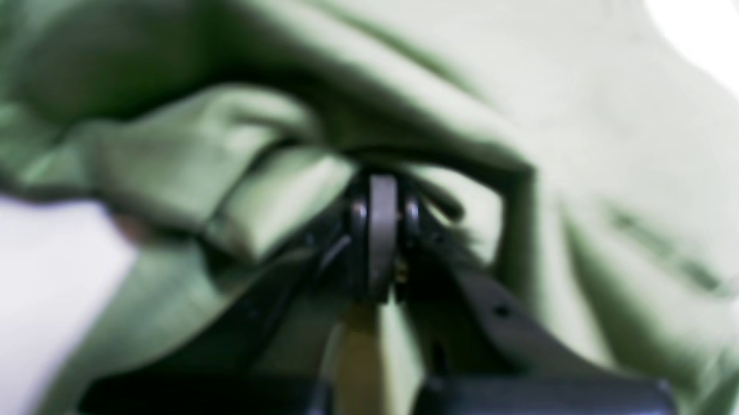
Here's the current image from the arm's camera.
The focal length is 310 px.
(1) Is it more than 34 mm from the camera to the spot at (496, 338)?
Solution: Yes
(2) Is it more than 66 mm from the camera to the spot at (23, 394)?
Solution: Yes
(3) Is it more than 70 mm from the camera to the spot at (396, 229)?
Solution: Yes
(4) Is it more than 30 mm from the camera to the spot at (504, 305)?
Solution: Yes
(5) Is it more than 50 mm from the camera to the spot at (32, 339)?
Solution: Yes
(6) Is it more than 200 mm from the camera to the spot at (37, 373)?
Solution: No
